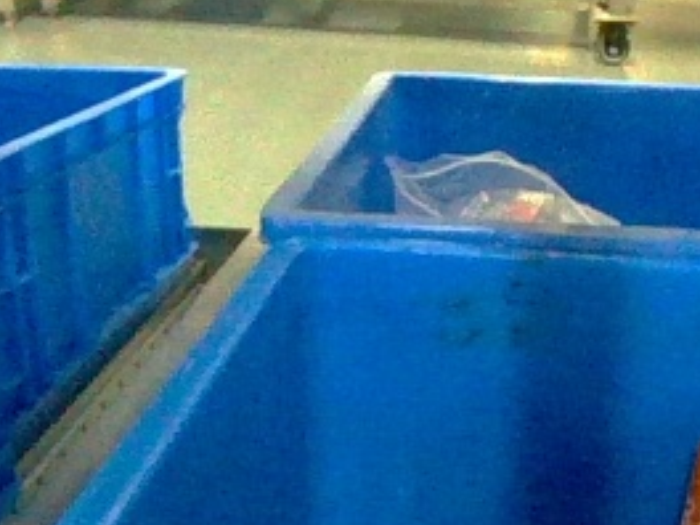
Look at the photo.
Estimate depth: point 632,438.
19.2 inches
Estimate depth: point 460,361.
19.3 inches
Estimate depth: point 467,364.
19.3 inches
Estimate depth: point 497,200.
27.0 inches
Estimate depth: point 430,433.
19.7 inches
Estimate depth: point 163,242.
35.8 inches
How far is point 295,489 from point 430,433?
2.8 inches
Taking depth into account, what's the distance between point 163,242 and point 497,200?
13.2 inches
